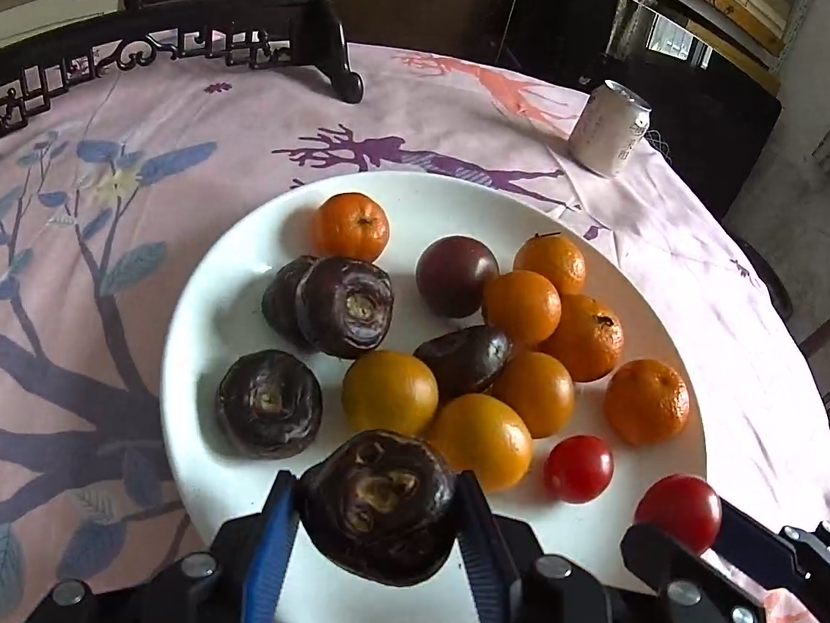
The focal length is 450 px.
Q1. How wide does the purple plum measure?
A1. Approximately 3.4cm.

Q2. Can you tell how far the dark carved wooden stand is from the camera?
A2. Approximately 29.2cm.

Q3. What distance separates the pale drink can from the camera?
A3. Approximately 34.2cm.

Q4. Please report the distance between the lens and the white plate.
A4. Approximately 19.6cm.

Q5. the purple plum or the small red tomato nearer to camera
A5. The small red tomato.

